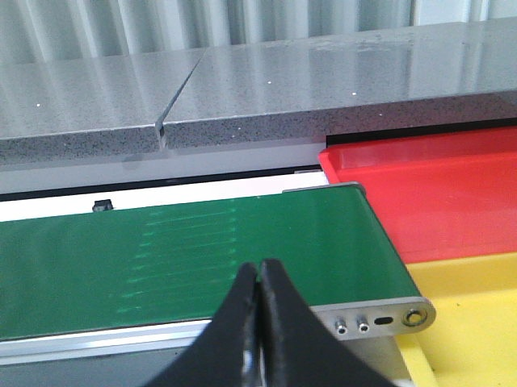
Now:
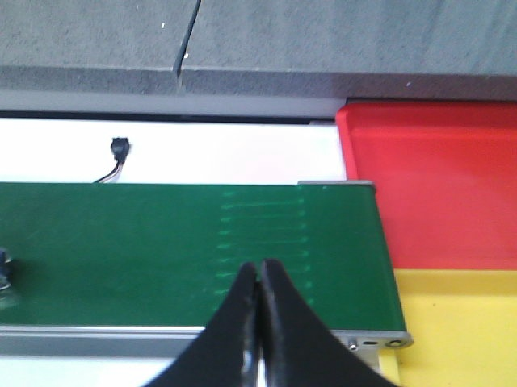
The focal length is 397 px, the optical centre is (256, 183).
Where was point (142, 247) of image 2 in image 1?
[113, 260]
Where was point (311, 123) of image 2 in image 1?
[296, 172]
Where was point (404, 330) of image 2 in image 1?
[419, 295]
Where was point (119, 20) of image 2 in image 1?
[107, 104]
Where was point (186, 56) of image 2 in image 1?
[168, 116]
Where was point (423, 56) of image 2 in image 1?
[389, 93]
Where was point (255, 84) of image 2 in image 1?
[235, 131]
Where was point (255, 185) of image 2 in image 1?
[237, 198]
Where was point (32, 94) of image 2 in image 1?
[20, 173]
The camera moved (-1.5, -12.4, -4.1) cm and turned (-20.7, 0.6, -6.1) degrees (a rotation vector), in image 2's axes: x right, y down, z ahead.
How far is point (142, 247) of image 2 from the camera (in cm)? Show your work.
Match in image 1: (113, 260)
Lens distortion: small
With the camera's turn undone = (113, 260) rotated by (20.7, -0.6, 6.1) degrees = (108, 99)
Parallax in y = 99 - 247 = -148 px
Pixels from centre = 99 - 183 = -84 px
Depth = (focal length × move down - pixels from centre × move ahead) / parallax = (397 × (-12.4) - (-84) × (-4.1)) / (-148) = (-4922.8 - 344.4) / (-148) = -5267.2 / (-148) = 35.6 cm
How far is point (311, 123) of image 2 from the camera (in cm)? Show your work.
Match in image 1: (296, 172)
Lens distortion: small
With the camera's turn undone = (296, 172) rotated by (20.7, -0.6, 6.1) degrees = (304, 25)
Parallax in y = 25 - 123 = -98 px
Pixels from centre = 25 - 183 = -158 px
Depth = (focal length × move down - pixels from centre × move ahead) / parallax = (397 × (-12.4) - (-158) × (-4.1)) / (-98) = (-4922.8 - 647.8) / (-98) = -5570.6 / (-98) = 56.8 cm
